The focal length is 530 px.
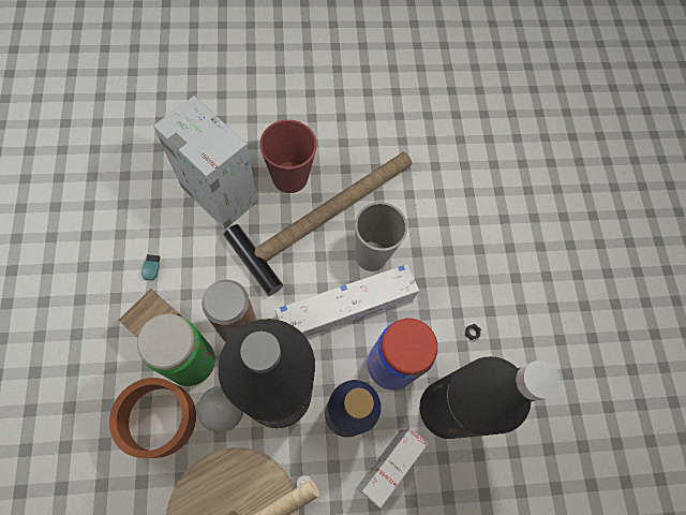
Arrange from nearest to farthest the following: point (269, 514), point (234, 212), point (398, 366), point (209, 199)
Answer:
point (269, 514) → point (398, 366) → point (209, 199) → point (234, 212)

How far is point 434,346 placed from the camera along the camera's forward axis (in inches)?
23.33

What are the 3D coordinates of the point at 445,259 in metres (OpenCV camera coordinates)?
(0.151, 0.002, 0.783)

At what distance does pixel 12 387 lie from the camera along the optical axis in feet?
2.231

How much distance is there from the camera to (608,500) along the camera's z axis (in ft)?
2.239

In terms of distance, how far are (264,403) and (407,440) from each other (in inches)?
9.30

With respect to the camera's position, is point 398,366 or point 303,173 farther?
point 303,173

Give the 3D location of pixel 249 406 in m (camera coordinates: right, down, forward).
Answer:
(-0.081, 0.128, 0.459)

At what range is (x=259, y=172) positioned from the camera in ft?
2.661

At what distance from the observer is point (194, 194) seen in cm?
75.8

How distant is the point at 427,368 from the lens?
0.585 metres

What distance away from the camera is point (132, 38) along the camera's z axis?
0.881 metres

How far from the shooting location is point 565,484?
2.249ft

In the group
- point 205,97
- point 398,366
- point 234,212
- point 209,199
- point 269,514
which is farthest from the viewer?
point 205,97

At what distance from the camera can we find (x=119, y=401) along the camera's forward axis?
0.638 metres

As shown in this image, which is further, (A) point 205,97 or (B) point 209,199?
(A) point 205,97

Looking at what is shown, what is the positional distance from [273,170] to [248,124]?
152 mm

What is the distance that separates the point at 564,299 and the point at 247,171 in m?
0.487

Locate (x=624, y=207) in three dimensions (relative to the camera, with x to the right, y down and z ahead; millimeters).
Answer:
(441, -78, 834)

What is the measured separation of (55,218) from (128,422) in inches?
12.33

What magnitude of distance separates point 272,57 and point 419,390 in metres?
0.583

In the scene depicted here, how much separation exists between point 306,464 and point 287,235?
30.4 centimetres
